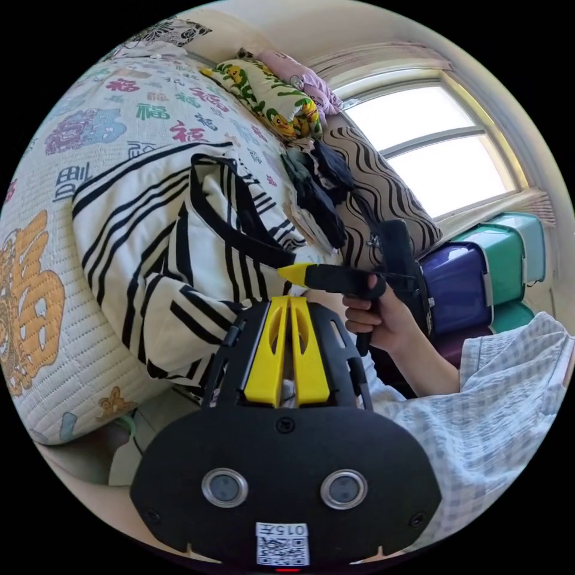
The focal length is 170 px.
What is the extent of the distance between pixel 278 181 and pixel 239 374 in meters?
0.748

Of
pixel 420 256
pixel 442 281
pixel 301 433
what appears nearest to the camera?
pixel 301 433

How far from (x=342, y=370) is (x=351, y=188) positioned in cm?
113.7

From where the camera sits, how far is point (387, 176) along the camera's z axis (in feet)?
3.051

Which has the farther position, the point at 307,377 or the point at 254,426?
the point at 307,377

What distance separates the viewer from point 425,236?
902 millimetres

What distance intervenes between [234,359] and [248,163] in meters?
0.615

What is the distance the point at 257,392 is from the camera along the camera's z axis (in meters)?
0.061

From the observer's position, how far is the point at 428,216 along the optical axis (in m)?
0.892

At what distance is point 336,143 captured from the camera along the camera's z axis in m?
0.987

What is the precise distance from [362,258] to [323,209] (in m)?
0.623

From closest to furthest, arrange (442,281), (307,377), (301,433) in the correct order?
(301,433) < (307,377) < (442,281)

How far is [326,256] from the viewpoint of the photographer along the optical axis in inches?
29.54

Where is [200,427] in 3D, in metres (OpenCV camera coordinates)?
(-0.031, 0.046, 0.041)

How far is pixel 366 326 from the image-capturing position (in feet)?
0.660

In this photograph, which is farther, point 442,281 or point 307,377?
point 442,281

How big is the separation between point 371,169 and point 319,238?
0.843m

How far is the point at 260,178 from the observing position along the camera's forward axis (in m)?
0.489

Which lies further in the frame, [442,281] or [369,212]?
[369,212]

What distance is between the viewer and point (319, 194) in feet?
1.934

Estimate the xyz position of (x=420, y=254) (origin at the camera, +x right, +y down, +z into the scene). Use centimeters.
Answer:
(89.2, -25.7, 94.0)

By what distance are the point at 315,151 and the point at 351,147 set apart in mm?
504

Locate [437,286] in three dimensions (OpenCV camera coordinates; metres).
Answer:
(0.780, -0.033, 0.696)
